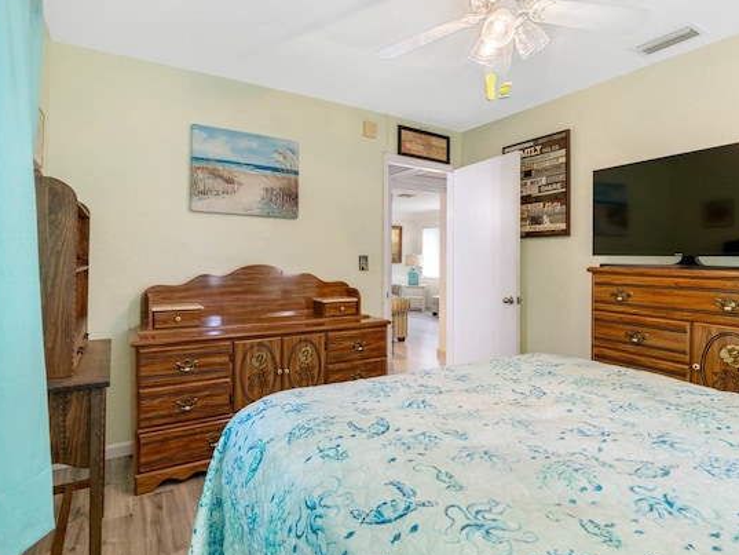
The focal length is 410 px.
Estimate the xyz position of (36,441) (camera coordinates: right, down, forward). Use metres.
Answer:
(-0.77, 0.38, 0.92)

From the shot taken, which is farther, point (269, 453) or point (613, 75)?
point (613, 75)

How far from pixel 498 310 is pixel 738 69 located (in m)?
2.04

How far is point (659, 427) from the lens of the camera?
1100mm

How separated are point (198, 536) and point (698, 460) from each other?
1.31 m

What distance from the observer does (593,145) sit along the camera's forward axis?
2956 mm

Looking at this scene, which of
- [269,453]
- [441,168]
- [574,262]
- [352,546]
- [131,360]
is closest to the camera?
[352,546]

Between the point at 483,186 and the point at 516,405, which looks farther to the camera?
the point at 483,186

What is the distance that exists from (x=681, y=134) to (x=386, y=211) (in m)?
2.05

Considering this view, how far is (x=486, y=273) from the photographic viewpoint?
11.4 ft

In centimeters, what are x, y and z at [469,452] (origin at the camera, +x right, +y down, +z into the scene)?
(23, 40, 94)

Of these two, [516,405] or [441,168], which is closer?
[516,405]

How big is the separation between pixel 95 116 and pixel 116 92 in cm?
20

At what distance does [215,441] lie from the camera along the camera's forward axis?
2299mm

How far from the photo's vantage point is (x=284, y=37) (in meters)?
2.31

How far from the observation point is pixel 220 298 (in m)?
2.72

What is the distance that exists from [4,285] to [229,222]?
6.68 feet

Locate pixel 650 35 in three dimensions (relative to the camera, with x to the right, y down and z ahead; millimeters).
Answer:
(1579, -1367, 2313)

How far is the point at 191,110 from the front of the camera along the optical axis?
2.68 meters

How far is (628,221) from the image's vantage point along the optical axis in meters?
2.60

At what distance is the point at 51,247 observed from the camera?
147cm

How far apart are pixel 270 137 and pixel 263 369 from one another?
65.8 inches

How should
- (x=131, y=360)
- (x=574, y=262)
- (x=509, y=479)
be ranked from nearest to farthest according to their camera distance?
(x=509, y=479) < (x=131, y=360) < (x=574, y=262)
